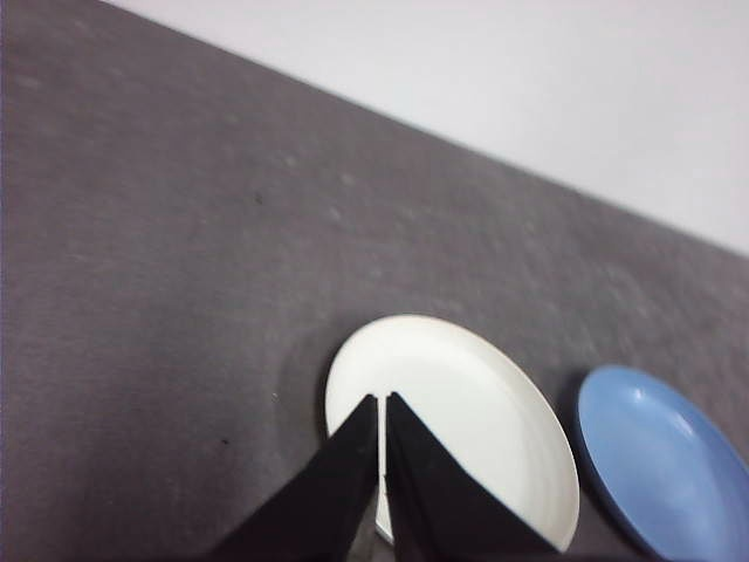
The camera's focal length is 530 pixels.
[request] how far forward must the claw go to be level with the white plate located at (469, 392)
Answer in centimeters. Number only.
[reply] 27
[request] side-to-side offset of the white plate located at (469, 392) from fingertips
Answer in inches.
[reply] right: 3
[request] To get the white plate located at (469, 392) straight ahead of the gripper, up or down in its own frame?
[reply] down
